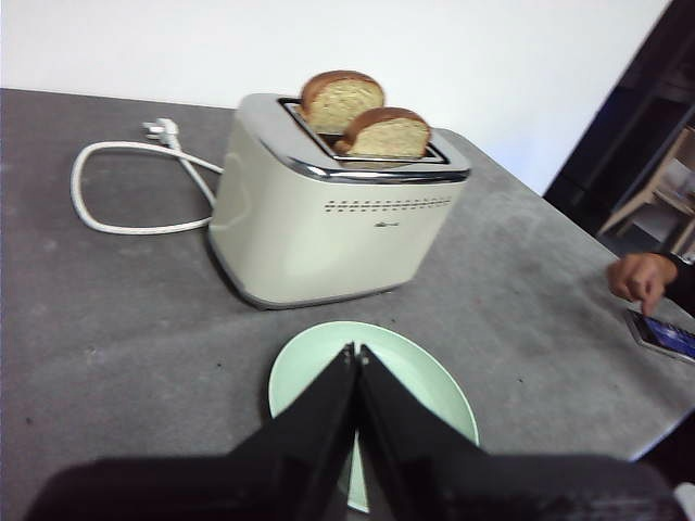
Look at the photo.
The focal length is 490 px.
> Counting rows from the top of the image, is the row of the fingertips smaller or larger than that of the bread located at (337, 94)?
Larger.
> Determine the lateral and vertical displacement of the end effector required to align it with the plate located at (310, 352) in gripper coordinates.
44mm left; 180mm down.
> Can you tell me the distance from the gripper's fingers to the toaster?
324mm.
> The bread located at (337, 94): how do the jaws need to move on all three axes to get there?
18mm left; 55mm up; 407mm forward.
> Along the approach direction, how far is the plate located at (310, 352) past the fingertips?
305mm.
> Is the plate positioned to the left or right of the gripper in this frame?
Left.
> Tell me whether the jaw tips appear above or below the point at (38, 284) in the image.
Below.
